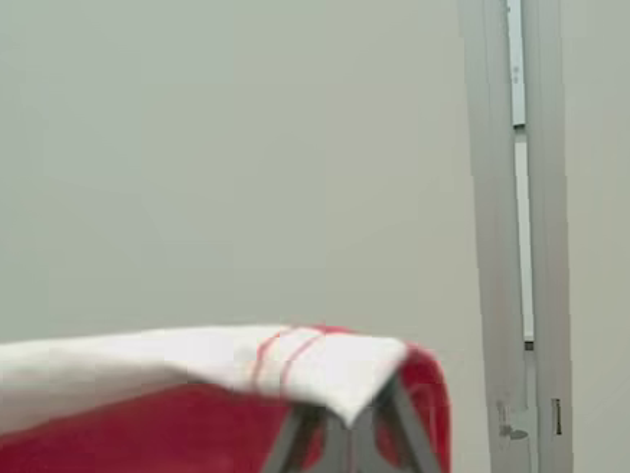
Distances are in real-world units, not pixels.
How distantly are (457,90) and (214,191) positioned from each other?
0.775ft

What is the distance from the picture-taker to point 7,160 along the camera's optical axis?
0.753 m

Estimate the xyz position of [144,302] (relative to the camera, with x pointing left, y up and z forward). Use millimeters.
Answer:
(170, -67, 705)

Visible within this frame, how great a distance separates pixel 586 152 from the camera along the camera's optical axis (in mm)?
547

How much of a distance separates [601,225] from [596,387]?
0.129 m

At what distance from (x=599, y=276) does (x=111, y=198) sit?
45.6 cm

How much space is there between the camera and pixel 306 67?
2.047 feet

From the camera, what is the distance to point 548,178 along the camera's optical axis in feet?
1.828

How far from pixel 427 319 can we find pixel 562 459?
0.528 feet

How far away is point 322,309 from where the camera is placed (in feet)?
2.078

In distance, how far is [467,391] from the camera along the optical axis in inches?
23.23

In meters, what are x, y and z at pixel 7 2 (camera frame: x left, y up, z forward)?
(0.306, 0.231, 0.735)

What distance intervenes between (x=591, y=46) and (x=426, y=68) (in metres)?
0.125

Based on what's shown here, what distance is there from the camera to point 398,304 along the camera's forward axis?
0.610 meters

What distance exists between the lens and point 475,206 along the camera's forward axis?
22.80 inches

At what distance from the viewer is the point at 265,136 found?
643 mm

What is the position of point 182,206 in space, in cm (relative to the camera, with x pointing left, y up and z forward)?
(12.6, 2.6, 67.9)

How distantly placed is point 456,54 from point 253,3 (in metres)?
0.184
